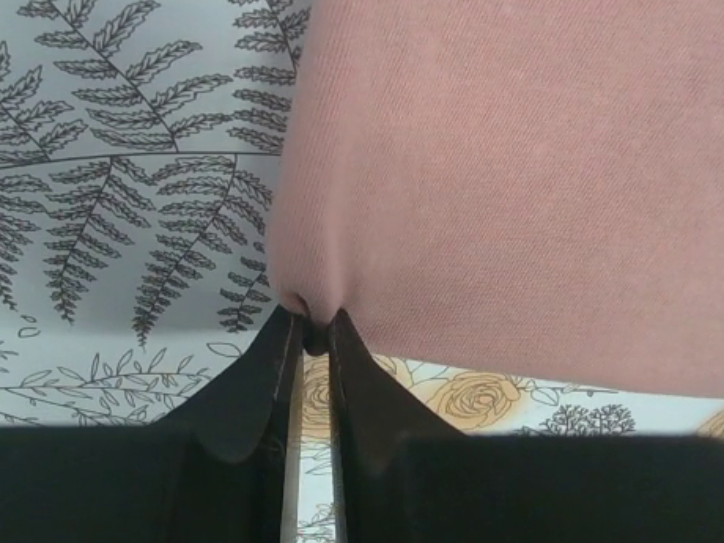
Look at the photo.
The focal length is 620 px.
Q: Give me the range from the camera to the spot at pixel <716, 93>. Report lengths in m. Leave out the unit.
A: 0.127
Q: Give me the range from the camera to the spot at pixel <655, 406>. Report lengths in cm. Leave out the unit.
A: 20.1
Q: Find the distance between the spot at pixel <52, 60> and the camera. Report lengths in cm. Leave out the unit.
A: 10.3
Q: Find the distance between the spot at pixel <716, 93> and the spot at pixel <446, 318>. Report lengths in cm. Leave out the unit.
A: 7.5
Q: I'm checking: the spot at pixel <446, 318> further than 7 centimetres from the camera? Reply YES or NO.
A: YES.
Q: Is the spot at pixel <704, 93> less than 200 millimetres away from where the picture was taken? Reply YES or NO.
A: YES.
